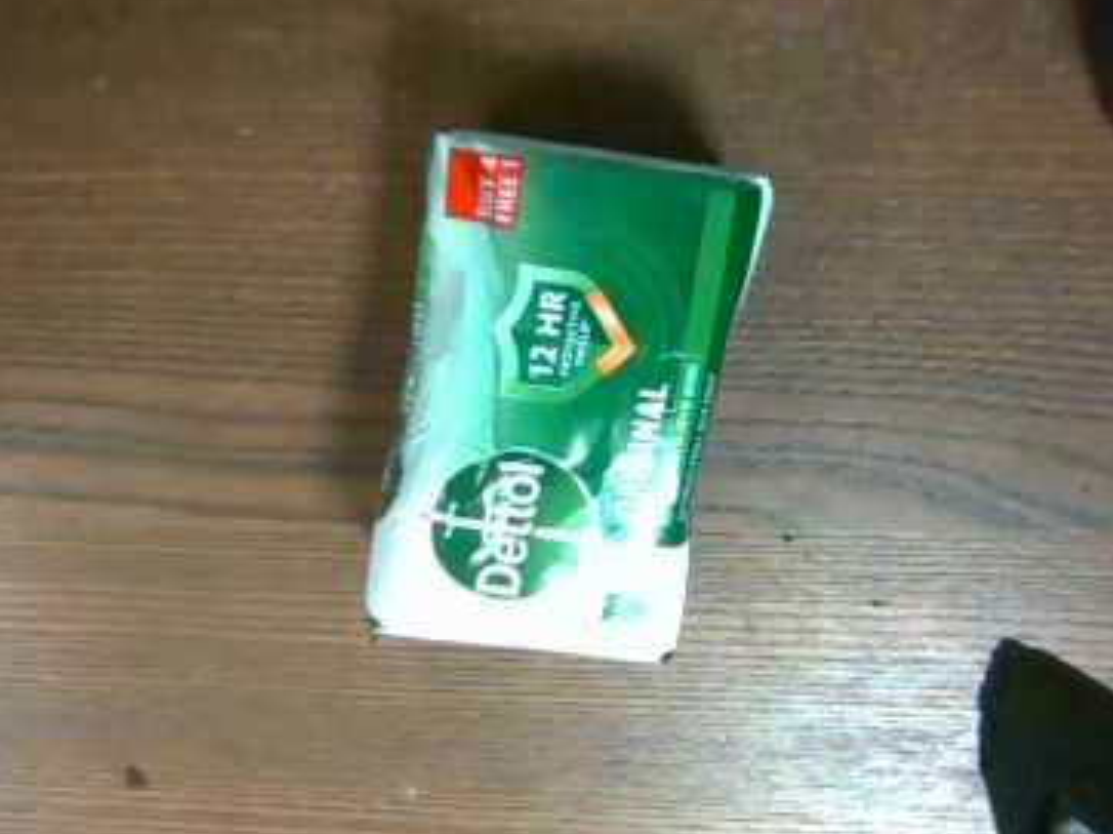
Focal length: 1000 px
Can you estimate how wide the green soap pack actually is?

Around 4.9 cm

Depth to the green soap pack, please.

Around 15.9 cm

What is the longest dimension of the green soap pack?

Around 8.6 cm

